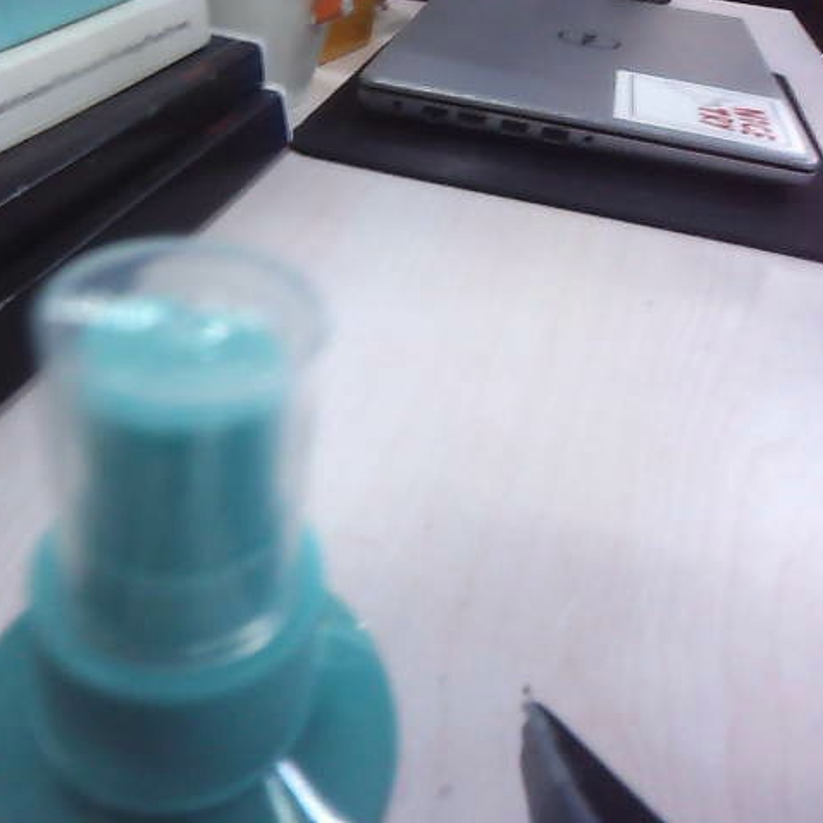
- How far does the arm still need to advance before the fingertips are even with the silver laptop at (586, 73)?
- roughly 0.411 meters
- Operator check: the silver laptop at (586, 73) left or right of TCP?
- right
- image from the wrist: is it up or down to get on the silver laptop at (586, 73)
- up
